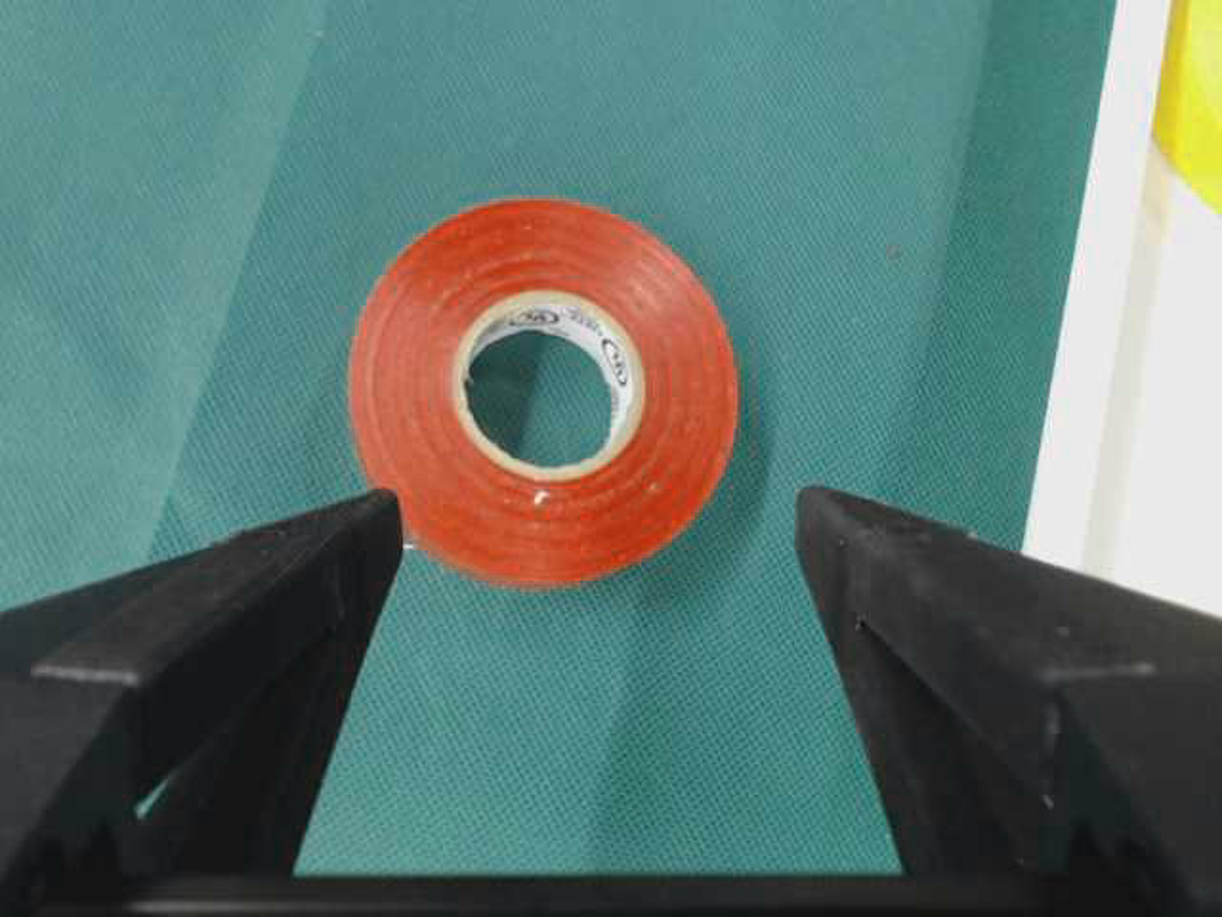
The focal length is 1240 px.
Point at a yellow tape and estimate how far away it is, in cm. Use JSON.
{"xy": [1190, 94], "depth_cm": 27.4}
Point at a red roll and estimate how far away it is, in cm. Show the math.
Position in the image: (562, 268)
Endpoints: (350, 392), (736, 392)
Size in pixels = 736 - 350 = 386 px
Actual size ≈ 7.3 cm
Distance from the camera = focal length × actual size / size in pixels = 1240 × 7.3 / 386 = 23.5 cm
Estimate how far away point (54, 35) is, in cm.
24.7
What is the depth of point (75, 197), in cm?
24.1
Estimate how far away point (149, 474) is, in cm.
23.4
